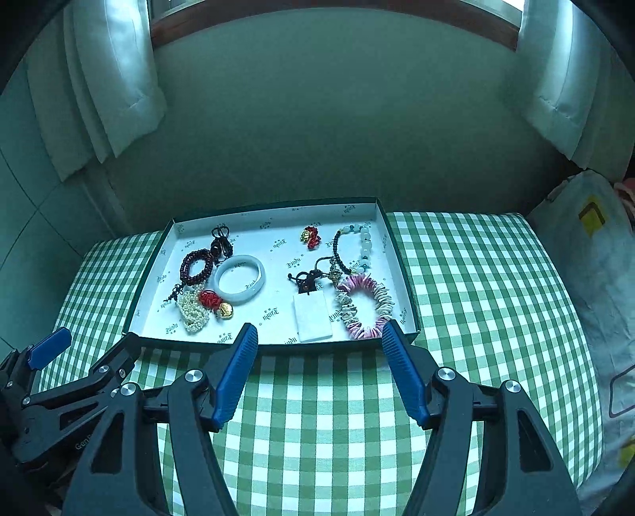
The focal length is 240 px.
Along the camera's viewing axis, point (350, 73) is 37.0 centimeters out.
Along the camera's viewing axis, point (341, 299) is 25.5 centimeters out.
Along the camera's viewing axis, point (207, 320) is 25.6 centimeters out.
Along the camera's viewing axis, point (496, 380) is 19.1 centimeters out.
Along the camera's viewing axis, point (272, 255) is 31.9 centimeters out.
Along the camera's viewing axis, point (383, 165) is 54.1 centimeters out.
